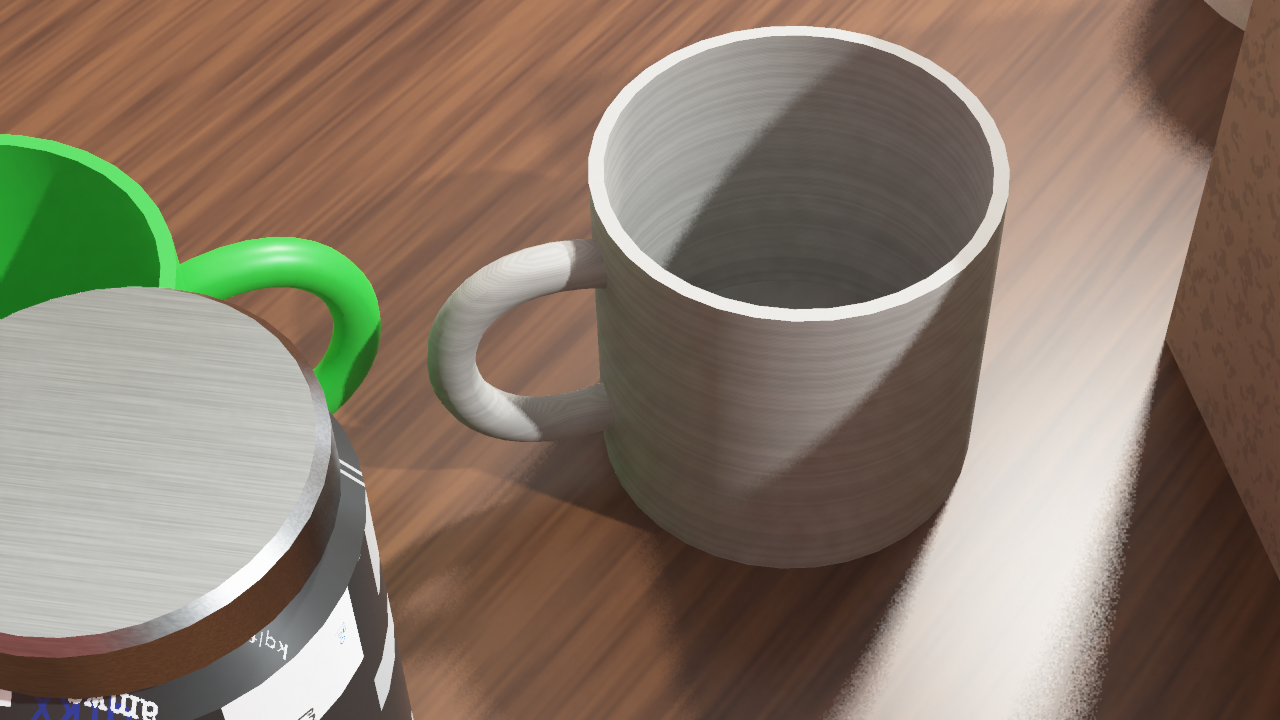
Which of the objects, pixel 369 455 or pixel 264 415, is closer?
pixel 264 415

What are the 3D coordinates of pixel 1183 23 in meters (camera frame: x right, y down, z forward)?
(0.144, -0.089, 0.547)

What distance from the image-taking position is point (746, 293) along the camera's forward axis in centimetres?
48.3

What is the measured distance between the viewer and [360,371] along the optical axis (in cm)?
43.3

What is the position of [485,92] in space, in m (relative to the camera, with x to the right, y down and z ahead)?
(-0.040, -0.070, 0.536)

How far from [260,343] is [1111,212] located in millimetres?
253

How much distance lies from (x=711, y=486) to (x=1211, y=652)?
108 mm

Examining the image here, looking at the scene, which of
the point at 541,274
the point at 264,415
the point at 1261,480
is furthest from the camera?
the point at 1261,480

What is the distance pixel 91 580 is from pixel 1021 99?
0.310m

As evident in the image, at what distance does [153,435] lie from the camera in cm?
31.1

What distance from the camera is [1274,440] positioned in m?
0.424

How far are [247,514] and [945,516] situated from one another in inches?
7.49

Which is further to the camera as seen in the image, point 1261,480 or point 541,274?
point 1261,480

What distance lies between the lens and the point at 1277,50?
1.289 ft

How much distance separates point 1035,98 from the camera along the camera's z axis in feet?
1.738

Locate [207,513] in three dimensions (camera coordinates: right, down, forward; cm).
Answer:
(-6.3, 2.2, 30.1)

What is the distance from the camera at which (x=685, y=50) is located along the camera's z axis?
426mm

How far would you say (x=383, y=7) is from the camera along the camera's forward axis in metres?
0.559

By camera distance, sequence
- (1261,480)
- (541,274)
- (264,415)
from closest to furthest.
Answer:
(264,415) → (541,274) → (1261,480)

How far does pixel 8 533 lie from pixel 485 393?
0.458 feet

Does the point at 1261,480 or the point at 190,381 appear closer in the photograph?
the point at 190,381

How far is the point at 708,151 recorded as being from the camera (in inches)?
17.65

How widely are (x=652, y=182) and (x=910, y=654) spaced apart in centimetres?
11.3
